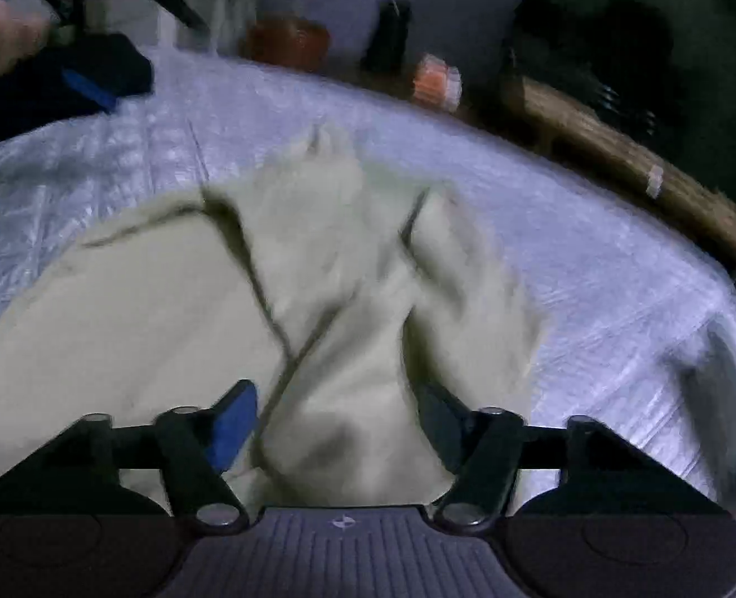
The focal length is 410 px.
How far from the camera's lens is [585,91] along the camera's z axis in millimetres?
950

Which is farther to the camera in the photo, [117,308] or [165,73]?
[165,73]

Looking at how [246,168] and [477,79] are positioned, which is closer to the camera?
[246,168]

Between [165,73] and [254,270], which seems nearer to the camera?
[254,270]

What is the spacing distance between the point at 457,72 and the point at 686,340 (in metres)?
1.181

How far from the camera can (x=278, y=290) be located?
0.926 feet

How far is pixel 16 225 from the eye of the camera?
258 mm

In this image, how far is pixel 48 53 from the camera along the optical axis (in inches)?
14.44

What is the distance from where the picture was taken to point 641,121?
941 millimetres

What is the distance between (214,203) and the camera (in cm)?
32.1

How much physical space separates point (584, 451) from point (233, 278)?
10.00 inches

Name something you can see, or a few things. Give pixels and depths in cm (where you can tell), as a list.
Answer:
- terracotta pot [288, 42]: 94.1 cm
- white-and-blue cloth [734, 396]
- quilted silver bedspread [594, 278]: 42.3 cm
- pale green garment [211, 312]: 25.8 cm

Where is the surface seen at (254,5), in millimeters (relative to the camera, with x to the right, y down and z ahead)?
(-392, -1065, 1183)

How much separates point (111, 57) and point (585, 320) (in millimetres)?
668

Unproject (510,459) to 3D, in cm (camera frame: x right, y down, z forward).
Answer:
(2.8, 3.1, 7.4)

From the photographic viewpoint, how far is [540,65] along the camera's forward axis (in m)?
0.950

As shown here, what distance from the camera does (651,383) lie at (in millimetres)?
333

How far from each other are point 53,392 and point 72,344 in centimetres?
3.6
